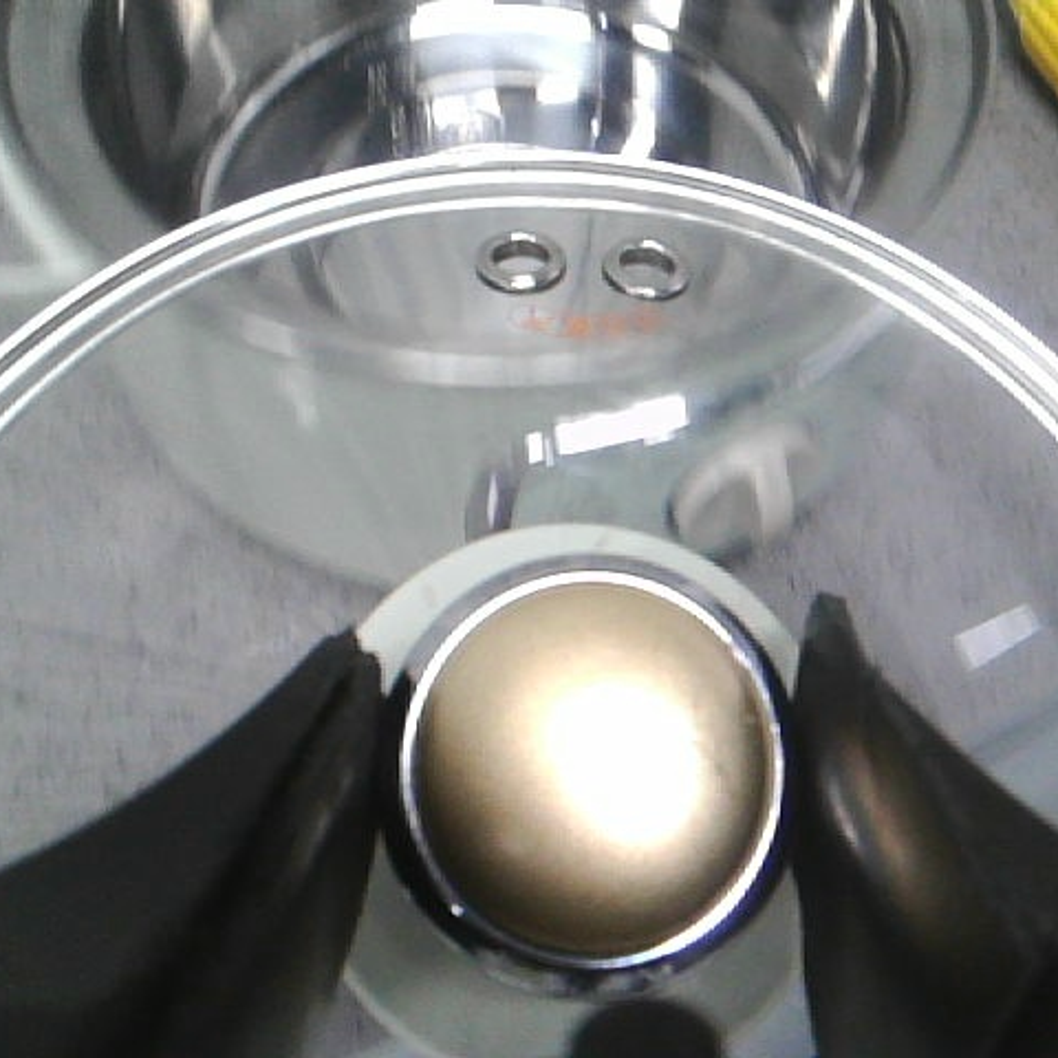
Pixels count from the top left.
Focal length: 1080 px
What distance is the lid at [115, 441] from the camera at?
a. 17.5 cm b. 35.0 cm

b

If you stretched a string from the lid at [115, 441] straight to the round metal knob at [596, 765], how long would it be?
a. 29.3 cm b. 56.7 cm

a

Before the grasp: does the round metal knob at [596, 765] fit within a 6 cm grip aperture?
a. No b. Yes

b

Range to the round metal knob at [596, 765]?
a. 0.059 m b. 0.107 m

b

